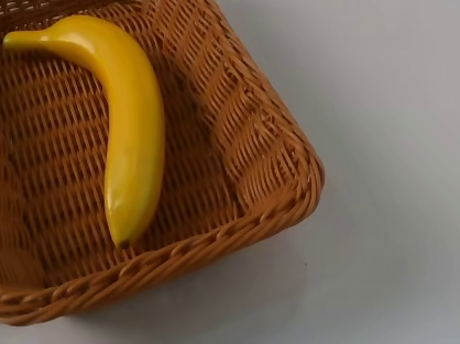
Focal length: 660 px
Quick one: is the banana leftward of the tool tip? Yes
what sideways move puts the gripper in line with the basket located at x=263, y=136? Measure in centimeters. Right: 4.1 cm
How far should the end effector advance along its axis to be level with the basket? Measure in centimeters. 26.7 cm
How far forward is the banana, measured from the fingertips along where the gripper points? Measure in centimeters. 28.4 cm
